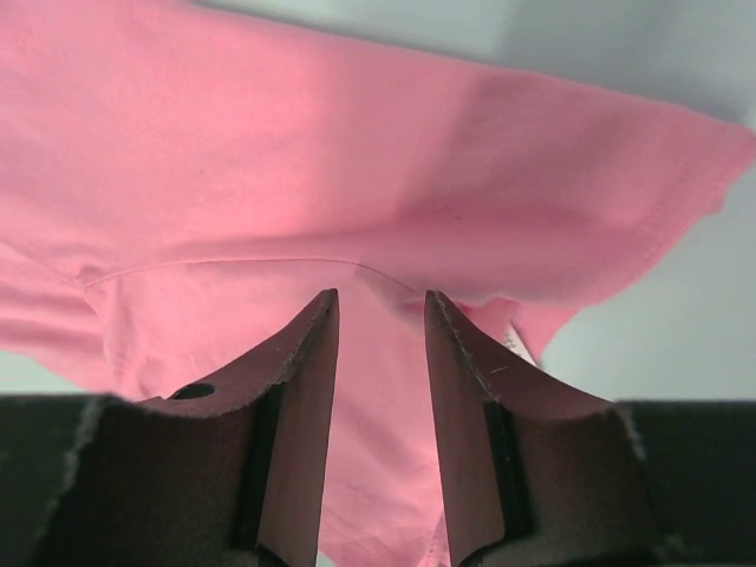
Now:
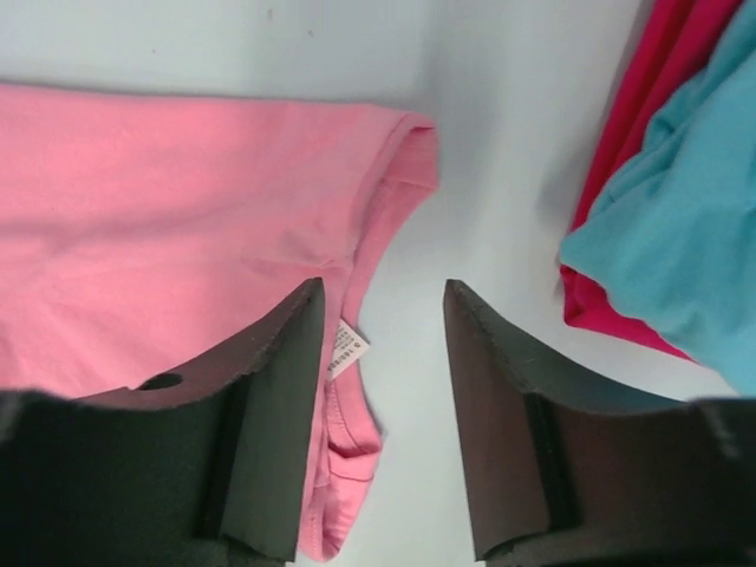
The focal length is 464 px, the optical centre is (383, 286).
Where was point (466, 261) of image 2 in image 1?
[709, 306]
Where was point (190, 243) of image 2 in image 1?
[353, 220]
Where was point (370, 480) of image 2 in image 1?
hidden
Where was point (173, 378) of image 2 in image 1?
on the gripper
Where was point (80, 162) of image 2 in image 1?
[236, 96]
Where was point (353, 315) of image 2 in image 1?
[539, 346]
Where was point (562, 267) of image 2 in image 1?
out of view
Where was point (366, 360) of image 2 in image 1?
hidden
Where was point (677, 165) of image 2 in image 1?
out of view
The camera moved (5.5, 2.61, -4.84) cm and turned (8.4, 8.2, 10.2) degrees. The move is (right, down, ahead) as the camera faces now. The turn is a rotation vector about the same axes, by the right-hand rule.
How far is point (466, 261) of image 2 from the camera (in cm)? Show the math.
Match in image 1: (709, 306)
Lens distortion: small
With the camera's turn undone = (709, 306) rotated by (-8.4, -8.2, -10.2) degrees = (625, 322)
Parallax in x = 625 − 466 = 159 px
Pixels from centre = 625 − 383 = 242 px
Depth = (focal length × move right − pixels from centre × move ahead) / parallax = (464 × 5.5 − 242 × (-4.84)) / 159 = (2552 − (-1171.28)) / 159 = 3723.28 / 159 = 23.4 cm
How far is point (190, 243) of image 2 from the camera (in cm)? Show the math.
Match in image 1: (353, 220)
Lens distortion: small
With the camera's turn undone = (353, 220) rotated by (-8.4, -8.2, -10.2) degrees = (281, 300)
Parallax in x = 281 − 190 = 91 px
Pixels from centre = 281 − 383 = -102 px
Depth = (focal length × move right − pixels from centre × move ahead) / parallax = (464 × 5.5 − (-102) × (-4.84)) / 91 = (2552 − 493.68) / 91 = 2058.32 / 91 = 22.6 cm
